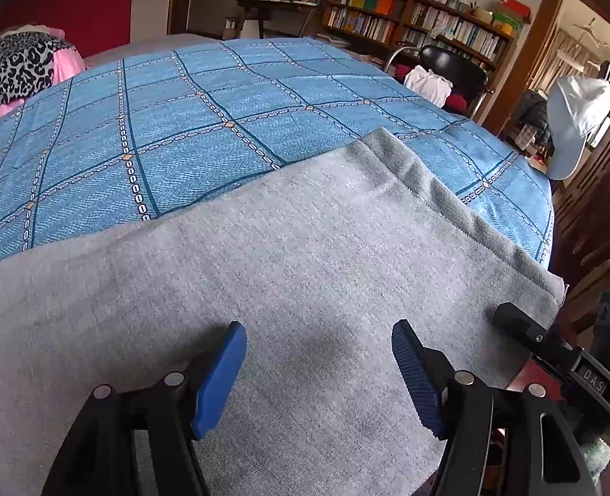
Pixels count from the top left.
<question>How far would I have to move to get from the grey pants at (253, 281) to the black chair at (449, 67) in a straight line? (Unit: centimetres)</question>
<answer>166 centimetres.</answer>
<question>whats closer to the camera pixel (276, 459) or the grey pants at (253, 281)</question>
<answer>Pixel (276, 459).</answer>
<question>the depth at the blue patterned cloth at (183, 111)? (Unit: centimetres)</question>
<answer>30 centimetres.</answer>
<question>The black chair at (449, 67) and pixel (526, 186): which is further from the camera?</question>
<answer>The black chair at (449, 67).</answer>
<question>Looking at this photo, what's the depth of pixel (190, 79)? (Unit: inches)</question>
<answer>15 inches.</answer>
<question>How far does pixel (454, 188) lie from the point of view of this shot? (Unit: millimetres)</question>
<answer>263 millimetres.</answer>
